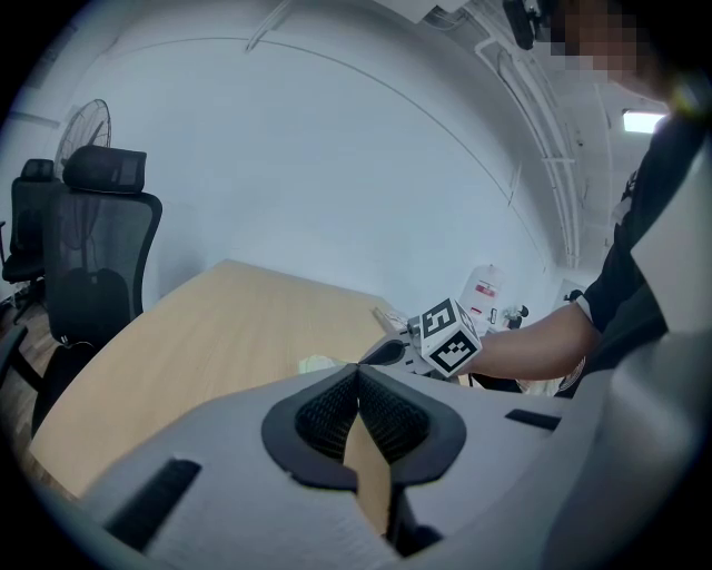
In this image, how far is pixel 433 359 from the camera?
19.3cm

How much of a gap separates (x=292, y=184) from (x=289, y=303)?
0.640m

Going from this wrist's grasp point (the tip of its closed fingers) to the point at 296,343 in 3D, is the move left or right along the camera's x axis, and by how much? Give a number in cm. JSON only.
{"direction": "left", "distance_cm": 16.6}

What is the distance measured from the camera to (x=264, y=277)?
74.6cm

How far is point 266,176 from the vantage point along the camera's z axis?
74.3 centimetres

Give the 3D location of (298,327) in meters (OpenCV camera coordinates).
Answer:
(-0.174, 0.142, 0.490)

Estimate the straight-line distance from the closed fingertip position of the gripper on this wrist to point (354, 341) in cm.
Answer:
44.9

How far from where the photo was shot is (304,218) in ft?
2.874

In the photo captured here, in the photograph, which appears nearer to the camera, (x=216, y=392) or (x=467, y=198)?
(x=216, y=392)

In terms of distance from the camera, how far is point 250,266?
0.812m

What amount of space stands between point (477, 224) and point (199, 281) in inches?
76.72

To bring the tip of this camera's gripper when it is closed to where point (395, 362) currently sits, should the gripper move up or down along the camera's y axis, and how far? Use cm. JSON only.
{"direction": "down", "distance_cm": 7.6}

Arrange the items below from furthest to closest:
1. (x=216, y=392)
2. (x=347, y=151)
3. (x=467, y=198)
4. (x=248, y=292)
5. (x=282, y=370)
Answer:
1. (x=467, y=198)
2. (x=347, y=151)
3. (x=248, y=292)
4. (x=282, y=370)
5. (x=216, y=392)

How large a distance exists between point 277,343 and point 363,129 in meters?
1.170

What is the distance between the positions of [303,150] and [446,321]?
1024mm

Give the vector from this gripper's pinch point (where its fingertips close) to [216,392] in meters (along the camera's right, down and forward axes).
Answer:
(-0.243, 0.135, 0.095)

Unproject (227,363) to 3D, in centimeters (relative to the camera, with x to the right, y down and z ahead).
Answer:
(-25.7, 16.5, 27.0)

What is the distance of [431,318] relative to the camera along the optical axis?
233 millimetres

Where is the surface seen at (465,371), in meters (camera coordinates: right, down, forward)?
(0.181, 0.148, 0.228)

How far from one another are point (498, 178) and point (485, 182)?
0.960 ft

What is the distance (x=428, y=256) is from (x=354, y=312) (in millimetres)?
799

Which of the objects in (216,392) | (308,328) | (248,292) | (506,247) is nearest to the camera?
(216,392)

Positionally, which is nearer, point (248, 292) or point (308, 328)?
point (308, 328)

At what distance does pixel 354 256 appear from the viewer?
1.032 metres

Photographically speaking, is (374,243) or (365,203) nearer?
(365,203)

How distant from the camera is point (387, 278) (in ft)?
3.796

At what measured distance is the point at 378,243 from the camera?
1.057 m
